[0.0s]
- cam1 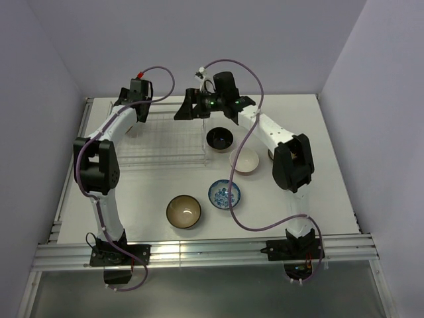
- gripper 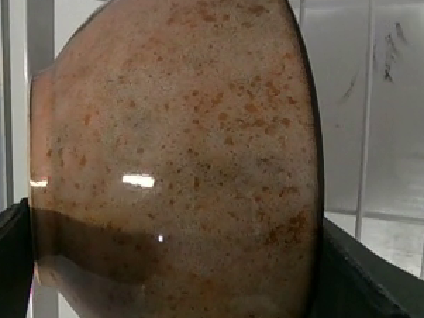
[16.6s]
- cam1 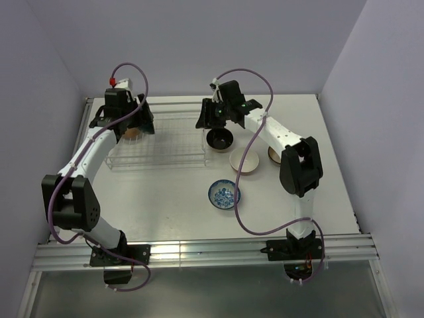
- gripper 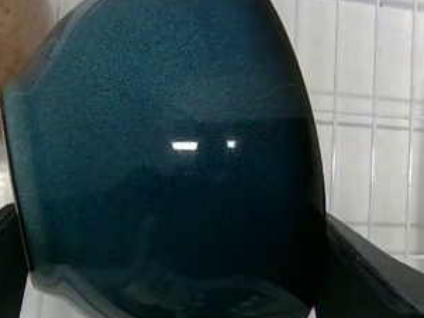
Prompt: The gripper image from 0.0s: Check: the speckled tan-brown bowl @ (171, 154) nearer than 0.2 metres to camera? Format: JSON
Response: {"result": true}

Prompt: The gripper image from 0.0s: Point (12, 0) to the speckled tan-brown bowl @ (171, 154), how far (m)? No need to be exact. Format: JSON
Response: {"result_m": 0.29}

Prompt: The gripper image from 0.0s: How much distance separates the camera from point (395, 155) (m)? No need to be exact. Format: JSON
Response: {"result_m": 0.25}

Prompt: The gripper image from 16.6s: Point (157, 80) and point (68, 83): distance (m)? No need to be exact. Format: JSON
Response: {"result_m": 0.02}

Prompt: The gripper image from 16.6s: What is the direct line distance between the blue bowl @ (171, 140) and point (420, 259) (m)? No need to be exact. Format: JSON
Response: {"result_m": 0.32}

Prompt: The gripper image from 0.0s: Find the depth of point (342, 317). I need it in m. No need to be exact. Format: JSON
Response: {"result_m": 0.11}

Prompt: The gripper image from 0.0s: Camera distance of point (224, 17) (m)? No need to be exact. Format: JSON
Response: {"result_m": 0.12}

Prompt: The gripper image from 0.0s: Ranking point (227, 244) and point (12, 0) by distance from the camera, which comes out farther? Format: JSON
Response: {"result": "point (12, 0)"}

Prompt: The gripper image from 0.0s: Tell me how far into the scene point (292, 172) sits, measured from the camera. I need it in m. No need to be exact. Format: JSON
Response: {"result_m": 0.12}

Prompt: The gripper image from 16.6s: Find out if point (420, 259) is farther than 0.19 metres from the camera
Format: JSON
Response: {"result": true}

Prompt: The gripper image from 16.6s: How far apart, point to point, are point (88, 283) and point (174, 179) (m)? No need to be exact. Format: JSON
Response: {"result_m": 0.03}

